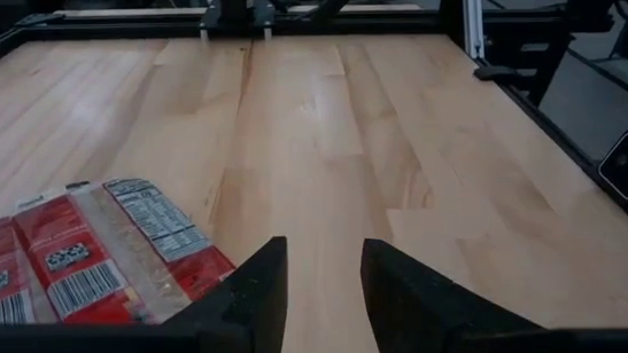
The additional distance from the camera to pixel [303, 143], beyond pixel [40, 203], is 8 centimetres.
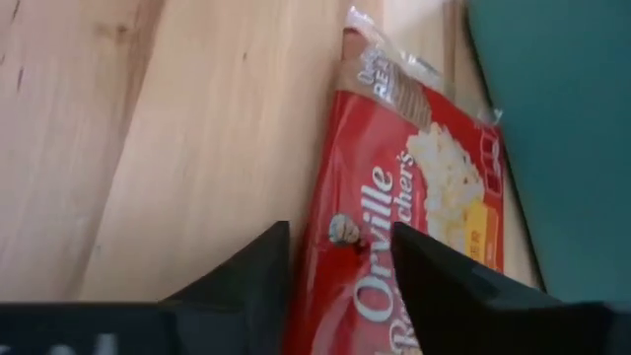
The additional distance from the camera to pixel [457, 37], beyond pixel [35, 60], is 9 centimetres.
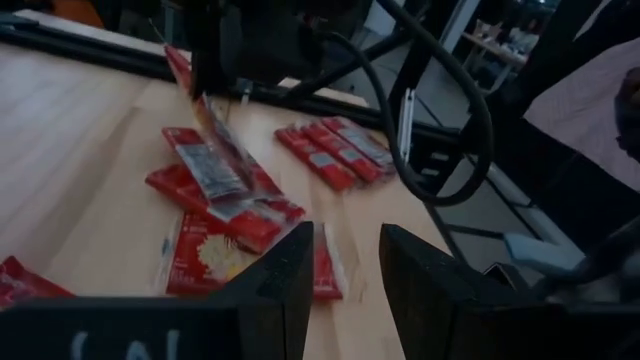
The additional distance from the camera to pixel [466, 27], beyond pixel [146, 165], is 381 centimetres.
